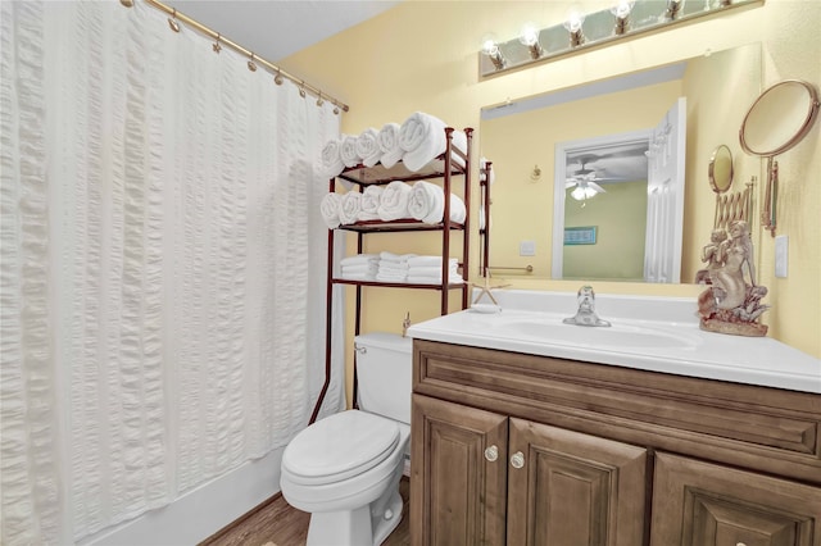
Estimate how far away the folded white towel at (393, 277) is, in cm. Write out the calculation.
Endpoints: (375, 277), (406, 276)
Actual span ≈ 13.6 cm
Apparent span = √((406 - 375)² + (277 - 276)²) = 31 px
Focal length ≈ 350 px
Depth = focal length × actual span / apparent span = 350 × 13.6 / 31 = 153.5 cm
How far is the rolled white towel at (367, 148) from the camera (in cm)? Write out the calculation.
Endpoints: (366, 129), (371, 167)
Actual span ≈ 15.7 cm
Apparent span = √((371 - 366)² + (167 - 129)²) = 38 px
Depth = focal length × actual span / apparent span = 350 × 15.7 / 38 = 144.6 cm
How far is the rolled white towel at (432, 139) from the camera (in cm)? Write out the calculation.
Endpoints: (399, 142), (467, 142)
Actual span ≈ 25.7 cm
Apparent span = 467 - 399 = 68 px
Depth = focal length × actual span / apparent span = 350 × 25.7 / 68 = 132.3 cm
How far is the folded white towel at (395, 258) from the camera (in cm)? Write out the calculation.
Endpoints: (379, 253), (415, 256)
Actual span ≈ 15.8 cm
Apparent span = √((415 - 379)² + (256 - 253)²) = 36 px
Depth = focal length × actual span / apparent span = 350 × 15.8 / 36 = 153.6 cm
